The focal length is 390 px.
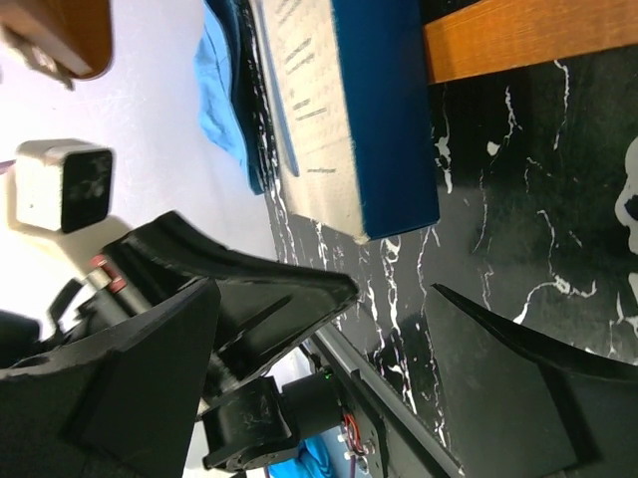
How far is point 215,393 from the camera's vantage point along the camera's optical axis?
0.203 m

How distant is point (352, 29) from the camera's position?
12.4 cm

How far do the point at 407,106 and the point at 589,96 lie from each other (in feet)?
0.178

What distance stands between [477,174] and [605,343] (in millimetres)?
78

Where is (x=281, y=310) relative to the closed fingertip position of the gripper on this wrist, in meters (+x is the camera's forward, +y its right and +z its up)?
(0.055, -0.020, -0.016)

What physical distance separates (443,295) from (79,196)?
182mm

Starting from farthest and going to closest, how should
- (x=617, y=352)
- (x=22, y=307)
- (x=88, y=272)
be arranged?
(x=22, y=307), (x=88, y=272), (x=617, y=352)

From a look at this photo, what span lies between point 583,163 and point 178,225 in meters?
0.194

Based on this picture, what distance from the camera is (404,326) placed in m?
0.269

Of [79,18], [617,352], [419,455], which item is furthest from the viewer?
[419,455]

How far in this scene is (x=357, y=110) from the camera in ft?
0.431

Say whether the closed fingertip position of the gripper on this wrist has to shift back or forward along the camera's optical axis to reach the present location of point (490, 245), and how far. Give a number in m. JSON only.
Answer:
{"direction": "forward", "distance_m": 0.019}

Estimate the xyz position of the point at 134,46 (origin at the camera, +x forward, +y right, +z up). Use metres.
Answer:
(0.546, -0.267, 0.278)

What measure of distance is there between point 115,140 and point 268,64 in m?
0.476

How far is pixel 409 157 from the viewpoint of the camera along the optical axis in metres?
0.141

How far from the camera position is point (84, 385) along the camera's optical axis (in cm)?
6.8

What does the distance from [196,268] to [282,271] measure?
4.4 centimetres

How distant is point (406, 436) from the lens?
321mm

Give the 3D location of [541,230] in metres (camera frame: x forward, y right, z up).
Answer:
(0.141, 0.080, 0.005)

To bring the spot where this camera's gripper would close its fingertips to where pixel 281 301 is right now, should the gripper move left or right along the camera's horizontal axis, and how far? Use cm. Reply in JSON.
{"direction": "left", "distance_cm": 2.0}

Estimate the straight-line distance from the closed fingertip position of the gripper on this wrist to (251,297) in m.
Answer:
0.063

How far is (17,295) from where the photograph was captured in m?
0.580

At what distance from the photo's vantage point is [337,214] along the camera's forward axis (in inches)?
6.22

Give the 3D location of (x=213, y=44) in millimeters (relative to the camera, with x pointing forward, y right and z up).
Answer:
(511, -144, 263)

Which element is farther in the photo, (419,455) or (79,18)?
(419,455)

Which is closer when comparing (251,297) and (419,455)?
(251,297)

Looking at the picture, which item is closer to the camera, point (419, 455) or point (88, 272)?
point (88, 272)
